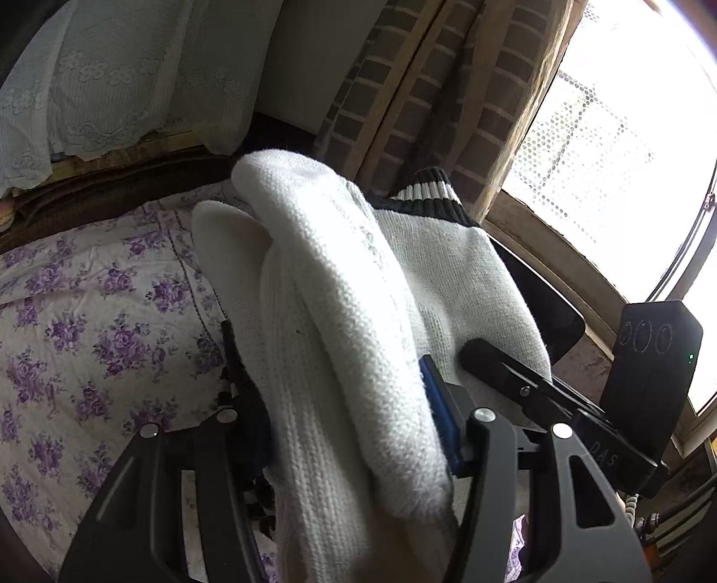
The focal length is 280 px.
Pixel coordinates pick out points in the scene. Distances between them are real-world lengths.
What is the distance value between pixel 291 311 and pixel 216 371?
252 millimetres

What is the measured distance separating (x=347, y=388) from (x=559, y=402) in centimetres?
9.9

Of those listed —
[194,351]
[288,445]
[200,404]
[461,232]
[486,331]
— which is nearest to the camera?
[288,445]

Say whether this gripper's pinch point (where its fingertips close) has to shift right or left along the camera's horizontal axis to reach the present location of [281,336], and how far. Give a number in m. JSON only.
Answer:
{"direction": "left", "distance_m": 0.021}

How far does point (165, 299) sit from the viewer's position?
28.4 centimetres

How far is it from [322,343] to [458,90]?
37.2 centimetres

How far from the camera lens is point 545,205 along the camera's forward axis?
525mm

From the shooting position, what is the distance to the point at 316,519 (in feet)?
0.182

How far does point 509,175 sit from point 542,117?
0.179 metres

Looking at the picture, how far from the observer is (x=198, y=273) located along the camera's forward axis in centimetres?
32.0

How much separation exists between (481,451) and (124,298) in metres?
0.369

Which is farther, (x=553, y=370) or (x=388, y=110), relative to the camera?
(x=553, y=370)

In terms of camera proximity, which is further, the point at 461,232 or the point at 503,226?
the point at 503,226

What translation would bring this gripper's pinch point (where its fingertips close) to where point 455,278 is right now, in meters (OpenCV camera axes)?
(0.054, -0.043, 0.011)

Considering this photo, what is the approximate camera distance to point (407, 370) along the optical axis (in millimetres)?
80

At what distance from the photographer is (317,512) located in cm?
5.7

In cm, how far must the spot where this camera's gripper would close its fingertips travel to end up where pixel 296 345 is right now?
6.1

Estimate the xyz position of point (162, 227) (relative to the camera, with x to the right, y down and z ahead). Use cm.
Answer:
(-26.8, -9.3, 30.7)

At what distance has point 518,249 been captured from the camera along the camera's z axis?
0.472m

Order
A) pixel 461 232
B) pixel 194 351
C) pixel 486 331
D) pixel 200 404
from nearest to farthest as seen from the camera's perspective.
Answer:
1. pixel 486 331
2. pixel 461 232
3. pixel 200 404
4. pixel 194 351

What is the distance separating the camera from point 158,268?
0.284 meters

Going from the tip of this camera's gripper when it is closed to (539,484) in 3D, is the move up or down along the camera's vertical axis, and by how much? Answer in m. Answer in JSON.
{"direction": "down", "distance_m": 0.022}

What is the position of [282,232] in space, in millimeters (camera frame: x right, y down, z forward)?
(-22, -19, 81)

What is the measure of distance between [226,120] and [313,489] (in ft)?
2.083

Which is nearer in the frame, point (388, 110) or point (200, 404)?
point (200, 404)

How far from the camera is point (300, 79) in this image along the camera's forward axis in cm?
46.1

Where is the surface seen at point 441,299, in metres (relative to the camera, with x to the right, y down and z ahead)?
(0.044, 0.002, 0.136)
